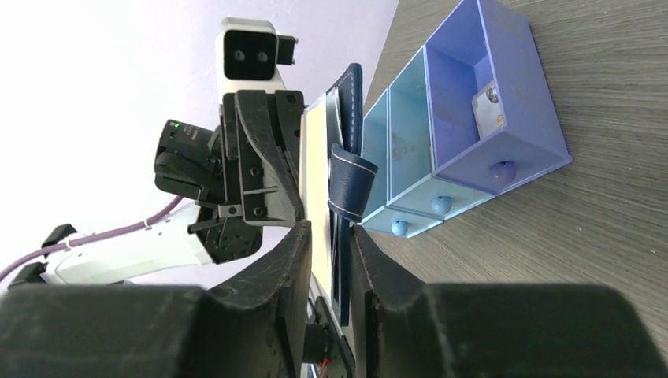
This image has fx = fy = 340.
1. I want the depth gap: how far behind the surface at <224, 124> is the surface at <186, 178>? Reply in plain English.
Behind the surface at <224, 124>, at a greater camera distance, sits the surface at <186, 178>, by 7.0 centimeters.
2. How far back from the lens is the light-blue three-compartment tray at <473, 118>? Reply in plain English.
The camera's distance to the light-blue three-compartment tray at <473, 118> comes out to 34.6 centimeters.
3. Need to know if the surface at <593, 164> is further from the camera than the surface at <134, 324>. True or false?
true
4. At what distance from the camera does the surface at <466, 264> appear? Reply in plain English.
The surface at <466, 264> is at a depth of 33.6 centimeters.
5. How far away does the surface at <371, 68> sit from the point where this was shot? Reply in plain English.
The estimated depth of the surface at <371, 68> from the camera is 72.5 centimeters.
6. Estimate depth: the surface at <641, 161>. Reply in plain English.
From where the picture was taken, the surface at <641, 161> is about 21.6 centimeters away.
